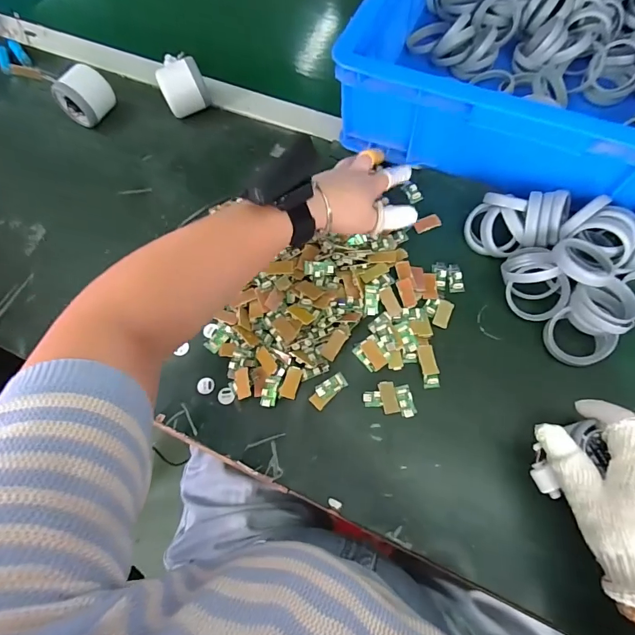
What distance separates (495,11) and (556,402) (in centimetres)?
55.8

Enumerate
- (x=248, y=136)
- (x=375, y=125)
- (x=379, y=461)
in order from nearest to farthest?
(x=379, y=461) < (x=375, y=125) < (x=248, y=136)

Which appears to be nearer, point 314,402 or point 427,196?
point 314,402

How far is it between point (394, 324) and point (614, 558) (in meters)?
0.25

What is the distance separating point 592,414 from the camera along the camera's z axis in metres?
0.34

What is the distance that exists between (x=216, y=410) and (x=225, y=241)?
0.17 m

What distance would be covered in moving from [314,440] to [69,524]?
234 mm

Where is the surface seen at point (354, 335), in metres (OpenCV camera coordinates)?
(0.038, 0.020, 0.415)

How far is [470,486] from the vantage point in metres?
0.36

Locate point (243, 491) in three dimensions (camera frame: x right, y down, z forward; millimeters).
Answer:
(-95, 222, 505)

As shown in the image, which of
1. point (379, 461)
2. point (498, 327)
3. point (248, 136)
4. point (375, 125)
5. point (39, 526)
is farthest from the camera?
point (248, 136)

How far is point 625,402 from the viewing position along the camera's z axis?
1.284 ft

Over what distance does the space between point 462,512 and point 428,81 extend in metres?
0.41

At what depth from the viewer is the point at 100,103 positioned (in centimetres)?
57.1

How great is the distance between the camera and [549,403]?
1.275ft

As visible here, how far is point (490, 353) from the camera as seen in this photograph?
16.33 inches

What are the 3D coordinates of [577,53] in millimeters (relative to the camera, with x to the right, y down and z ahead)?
(340, -345, 533)

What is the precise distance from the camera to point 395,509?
0.36 m

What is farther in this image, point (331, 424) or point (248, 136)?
point (248, 136)

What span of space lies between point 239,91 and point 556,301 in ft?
1.64

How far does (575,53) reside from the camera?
1.747 ft

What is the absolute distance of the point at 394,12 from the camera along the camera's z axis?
0.52 meters

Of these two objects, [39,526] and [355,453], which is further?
[355,453]
